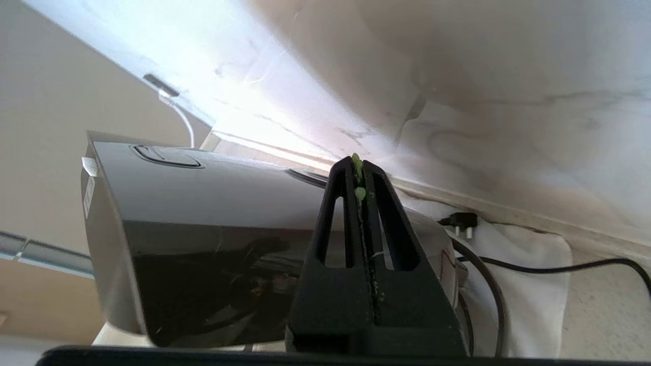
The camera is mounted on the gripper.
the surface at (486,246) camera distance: 41.4 cm
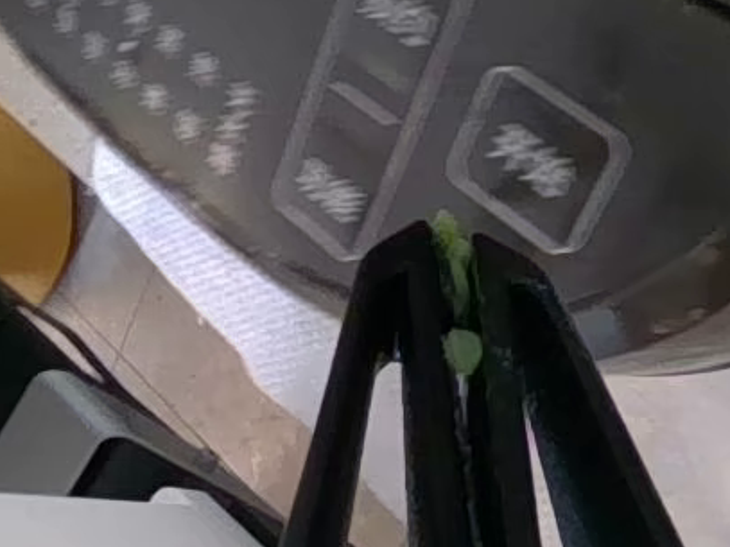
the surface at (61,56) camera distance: 21.6 cm
